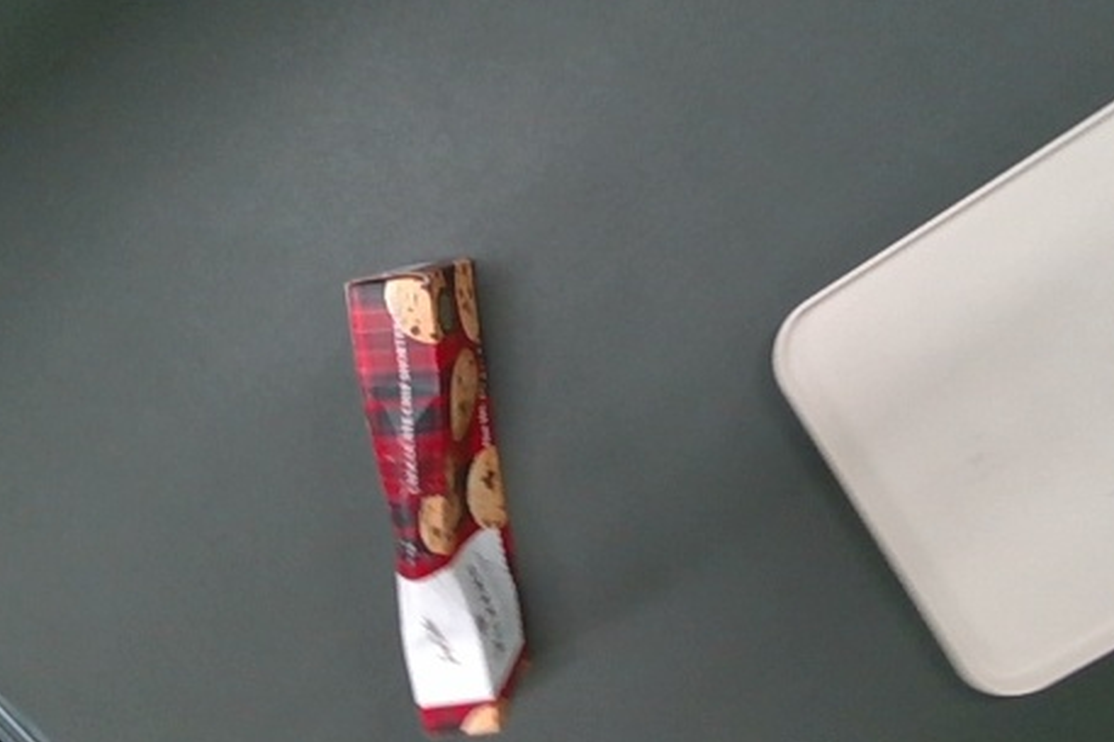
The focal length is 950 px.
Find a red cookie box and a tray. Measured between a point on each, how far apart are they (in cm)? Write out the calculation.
Red cookie box: pixel (434, 473), depth ≈ 45.1 cm
Tray: pixel (1103, 412), depth ≈ 50.6 cm
Offset in the image plane ≈ 35.4 cm
Depth offset = 50.6 - 45.1 = 5.5 cm
Distance = √(offset in the image plane² + depth offset²) = √(35.4² + 5.5²) = 35.8 cm
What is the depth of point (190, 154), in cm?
50.4
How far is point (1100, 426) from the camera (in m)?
0.51
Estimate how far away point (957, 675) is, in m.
0.55
